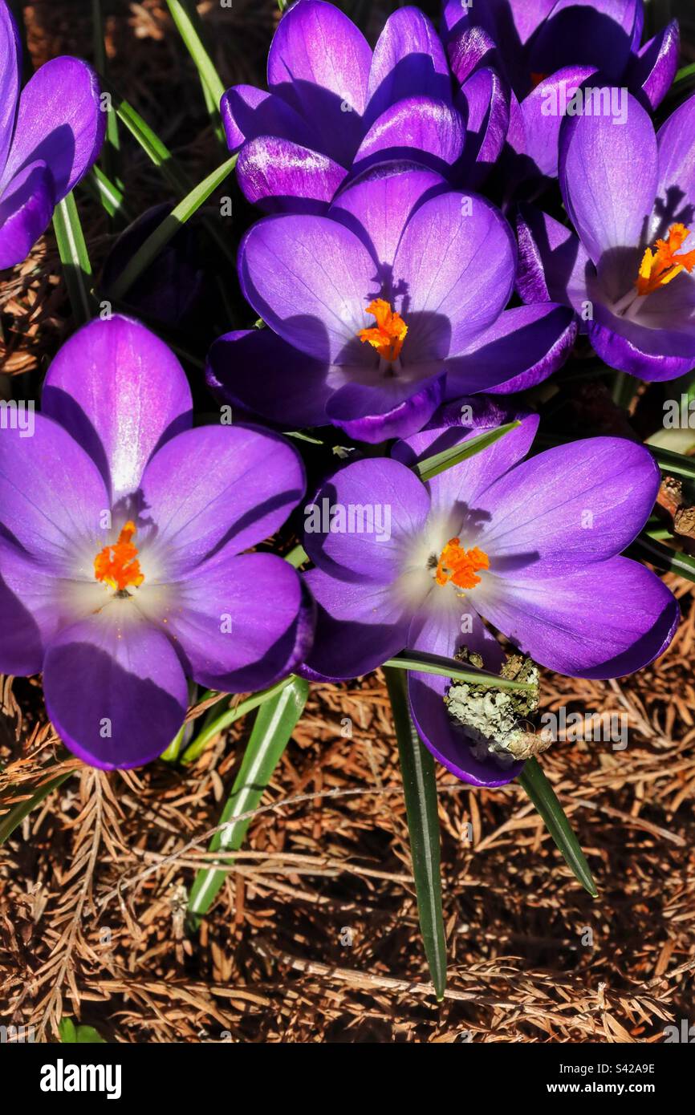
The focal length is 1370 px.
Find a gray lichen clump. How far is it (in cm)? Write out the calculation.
Pixel: (499, 711)
Endpoints: (464, 648), (519, 758)
Apparent size = sqrt((519 - 464)**2 + (758 - 648)**2) = 123 px
Physical size ~ 2.2 cm
Distance = focal length * physical size / apparent size = 1370 * 2.2 / 123 = 24.5 cm
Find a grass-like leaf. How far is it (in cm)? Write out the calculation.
Pixel: (422, 828)
Endpoints: (397, 671), (442, 997)
Apparent size = sqrt((442 - 397)**2 + (997 - 671)**2) = 329 px
Physical size ~ 6.2 cm
Distance = focal length * physical size / apparent size = 1370 * 6.2 / 329 = 25.8 cm
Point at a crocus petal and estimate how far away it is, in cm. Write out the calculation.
Pixel: (586, 618)
Endpoints: (483, 614), (677, 620)
Apparent size = sqrt((677 - 483)**2 + (620 - 614)**2) = 194 px
Physical size ~ 3.6 cm
Distance = focal length * physical size / apparent size = 1370 * 3.6 / 194 = 25.4 cm
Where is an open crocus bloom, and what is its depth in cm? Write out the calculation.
Pixel: (485, 563)
Endpoints: (308, 583), (640, 529)
Apparent size = sqrt((640 - 308)**2 + (583 - 529)**2) = 336 px
Physical size ~ 6.2 cm
Distance = focal length * physical size / apparent size = 1370 * 6.2 / 336 = 25.3 cm
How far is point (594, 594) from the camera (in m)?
0.255
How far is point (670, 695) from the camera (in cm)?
33.3
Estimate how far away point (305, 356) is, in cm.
25.3
